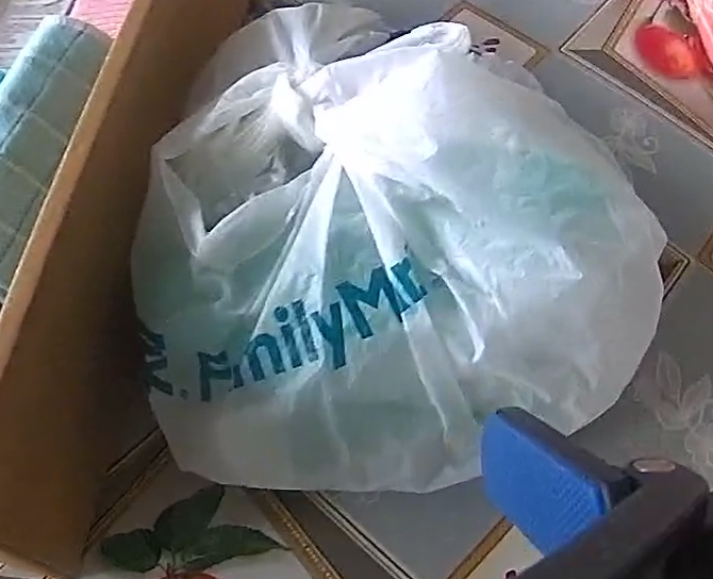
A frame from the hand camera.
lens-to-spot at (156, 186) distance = 288 mm
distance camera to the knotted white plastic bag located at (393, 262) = 271 mm
